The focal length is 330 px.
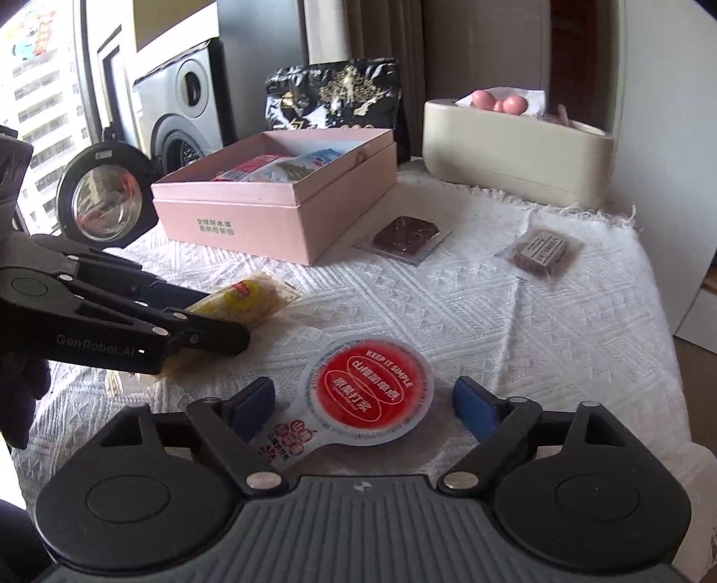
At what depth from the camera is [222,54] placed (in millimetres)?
630

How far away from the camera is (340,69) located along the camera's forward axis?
1.250 ft

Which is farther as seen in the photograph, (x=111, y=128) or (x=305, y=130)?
(x=111, y=128)

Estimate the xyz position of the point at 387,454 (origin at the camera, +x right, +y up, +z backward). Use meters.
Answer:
(0.010, -0.063, -0.129)

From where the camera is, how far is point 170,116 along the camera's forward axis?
0.831 m

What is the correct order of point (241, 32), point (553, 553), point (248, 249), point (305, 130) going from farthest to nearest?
1. point (241, 32)
2. point (305, 130)
3. point (248, 249)
4. point (553, 553)

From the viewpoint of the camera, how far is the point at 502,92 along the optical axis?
31.9cm

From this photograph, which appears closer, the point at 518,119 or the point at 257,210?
the point at 257,210

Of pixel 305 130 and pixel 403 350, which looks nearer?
pixel 403 350

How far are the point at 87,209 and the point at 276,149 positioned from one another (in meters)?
1.124

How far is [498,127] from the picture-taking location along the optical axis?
306 mm

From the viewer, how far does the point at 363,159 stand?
294 millimetres

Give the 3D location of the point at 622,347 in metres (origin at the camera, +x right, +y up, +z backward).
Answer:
(0.168, -0.029, -0.168)

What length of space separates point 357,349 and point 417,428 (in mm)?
48

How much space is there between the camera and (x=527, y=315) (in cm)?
19.8

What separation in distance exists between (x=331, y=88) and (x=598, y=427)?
490mm

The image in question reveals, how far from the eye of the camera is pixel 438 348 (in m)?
0.183

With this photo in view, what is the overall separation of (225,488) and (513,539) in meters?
0.052

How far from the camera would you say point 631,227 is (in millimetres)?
281

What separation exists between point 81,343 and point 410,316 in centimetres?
17.5

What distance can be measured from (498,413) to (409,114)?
72.9cm

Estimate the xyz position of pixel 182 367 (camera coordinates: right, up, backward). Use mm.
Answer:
(-106, -38, -172)

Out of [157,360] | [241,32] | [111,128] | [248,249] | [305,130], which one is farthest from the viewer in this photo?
[111,128]
